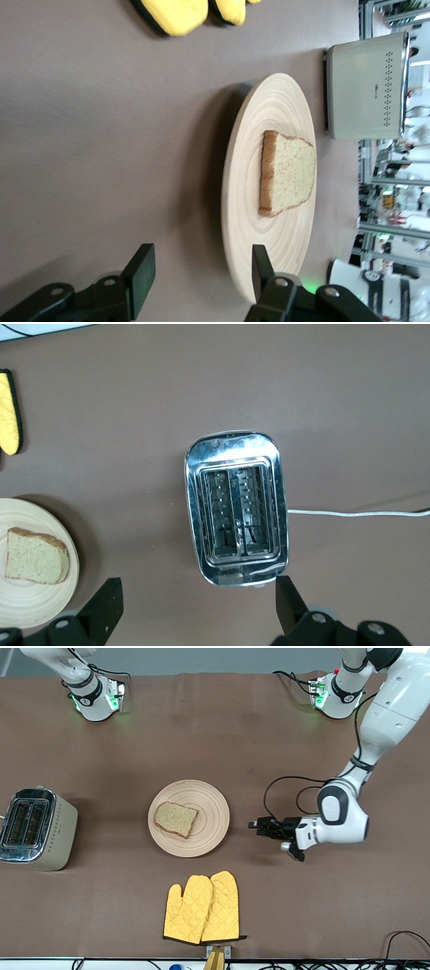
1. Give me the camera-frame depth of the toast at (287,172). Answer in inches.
15 inches
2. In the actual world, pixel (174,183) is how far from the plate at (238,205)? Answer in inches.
4 inches
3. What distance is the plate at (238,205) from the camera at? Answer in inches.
12 inches
